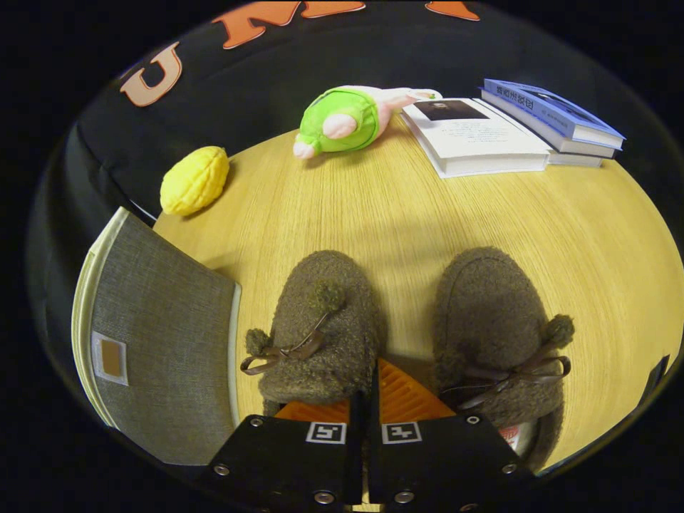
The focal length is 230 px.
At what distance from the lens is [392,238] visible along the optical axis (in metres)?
0.235

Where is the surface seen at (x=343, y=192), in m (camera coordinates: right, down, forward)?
(0.000, -0.096, 0.298)

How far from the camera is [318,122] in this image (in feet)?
0.881

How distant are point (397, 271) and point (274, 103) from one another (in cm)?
60.4

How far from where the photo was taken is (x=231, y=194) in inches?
16.13

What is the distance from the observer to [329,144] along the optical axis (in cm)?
30.4

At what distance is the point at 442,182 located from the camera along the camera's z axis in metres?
0.249

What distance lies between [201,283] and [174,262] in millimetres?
40

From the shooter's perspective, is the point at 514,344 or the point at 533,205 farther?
the point at 533,205

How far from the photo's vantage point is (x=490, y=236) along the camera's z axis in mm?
196

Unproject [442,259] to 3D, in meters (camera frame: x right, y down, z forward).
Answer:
(0.093, 0.003, 0.204)

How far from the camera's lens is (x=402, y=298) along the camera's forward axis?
201 mm

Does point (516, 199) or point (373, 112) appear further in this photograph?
point (373, 112)

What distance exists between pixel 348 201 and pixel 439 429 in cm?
27.7

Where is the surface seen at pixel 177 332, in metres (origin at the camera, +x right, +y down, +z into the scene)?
(-0.142, 0.070, 0.151)

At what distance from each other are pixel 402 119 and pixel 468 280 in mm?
385

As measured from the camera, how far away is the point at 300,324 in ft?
0.416

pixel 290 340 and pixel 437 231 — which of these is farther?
pixel 437 231

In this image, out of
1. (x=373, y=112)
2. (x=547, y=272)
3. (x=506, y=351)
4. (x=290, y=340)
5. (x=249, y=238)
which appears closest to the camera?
(x=506, y=351)

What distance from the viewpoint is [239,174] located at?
0.447 m

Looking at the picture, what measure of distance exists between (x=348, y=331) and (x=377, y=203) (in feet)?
0.627

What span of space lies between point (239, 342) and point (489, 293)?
0.243m

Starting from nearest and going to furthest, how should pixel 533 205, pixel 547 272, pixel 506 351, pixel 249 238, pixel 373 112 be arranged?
pixel 506 351 < pixel 547 272 < pixel 533 205 < pixel 373 112 < pixel 249 238
